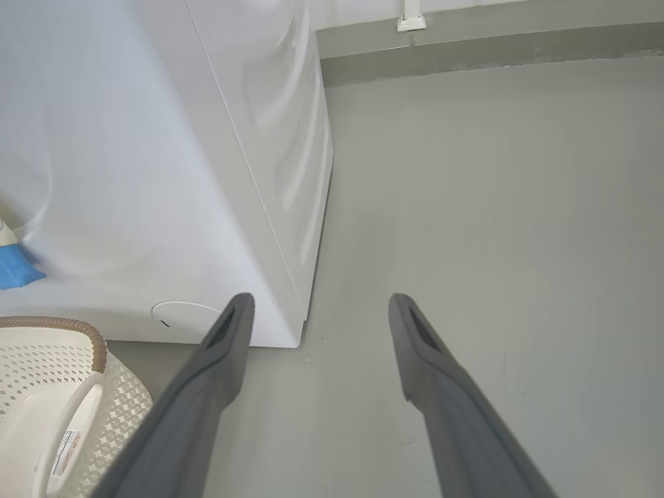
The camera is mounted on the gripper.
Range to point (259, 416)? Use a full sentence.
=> In this image, the depth of point (259, 416) is roughly 37.0 centimeters.
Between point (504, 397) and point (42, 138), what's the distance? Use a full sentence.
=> The straight-line distance between point (504, 397) and point (42, 138) is 44.0 centimeters.
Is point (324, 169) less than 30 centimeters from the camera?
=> no
